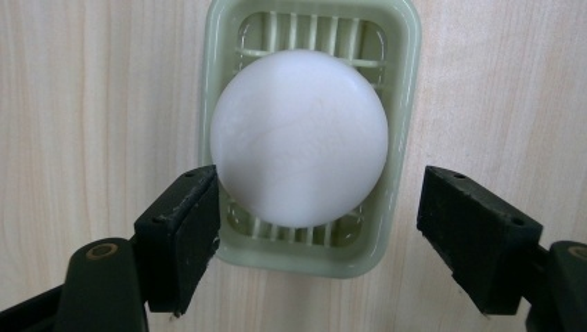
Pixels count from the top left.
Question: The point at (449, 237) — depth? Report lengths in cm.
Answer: about 8.4 centimetres

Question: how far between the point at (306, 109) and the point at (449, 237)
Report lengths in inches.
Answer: about 2.3 inches

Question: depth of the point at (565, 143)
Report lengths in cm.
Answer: about 14.8 centimetres

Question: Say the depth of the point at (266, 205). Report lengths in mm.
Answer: about 110 millimetres

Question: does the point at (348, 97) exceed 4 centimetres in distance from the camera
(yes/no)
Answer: yes

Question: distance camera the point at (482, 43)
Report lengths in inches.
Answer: about 5.6 inches

